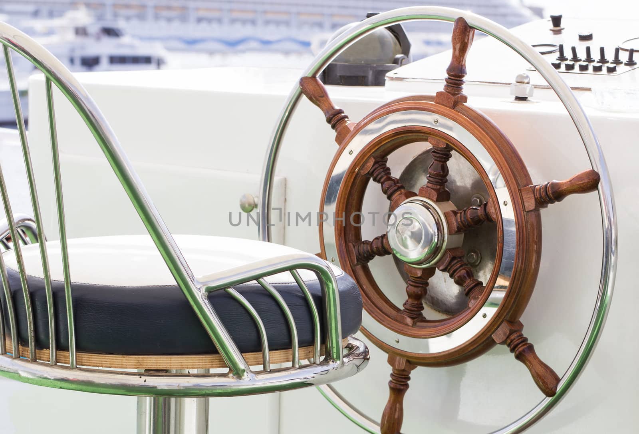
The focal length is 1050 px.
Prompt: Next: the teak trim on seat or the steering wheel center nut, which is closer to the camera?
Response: Looks like the teak trim on seat.

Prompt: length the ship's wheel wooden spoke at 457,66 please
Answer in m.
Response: 0.14 m, roughly.

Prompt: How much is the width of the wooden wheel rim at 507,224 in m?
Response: Looks like 0.41 m.

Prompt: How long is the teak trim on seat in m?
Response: 0.40 m or so.

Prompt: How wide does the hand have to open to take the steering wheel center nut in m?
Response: 0.11 m or so.

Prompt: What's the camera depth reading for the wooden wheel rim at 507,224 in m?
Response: Its depth is about 1.55 m.

